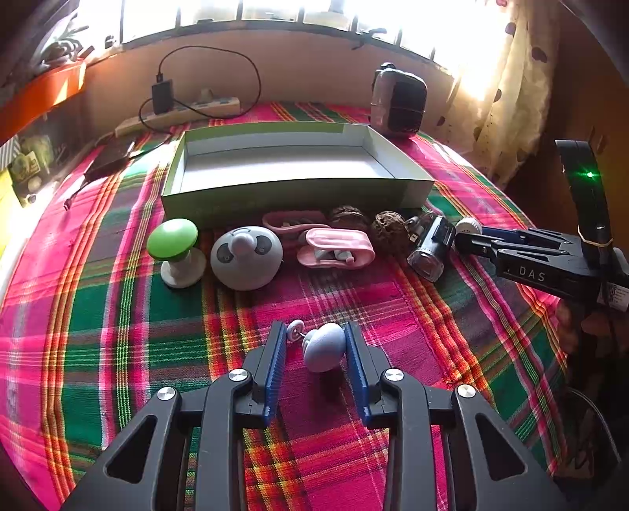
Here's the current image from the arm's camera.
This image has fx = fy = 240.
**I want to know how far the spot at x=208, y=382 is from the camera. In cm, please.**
~10.5 cm.

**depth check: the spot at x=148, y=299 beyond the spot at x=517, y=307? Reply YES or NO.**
NO.

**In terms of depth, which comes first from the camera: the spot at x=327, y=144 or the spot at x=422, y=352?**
The spot at x=422, y=352.

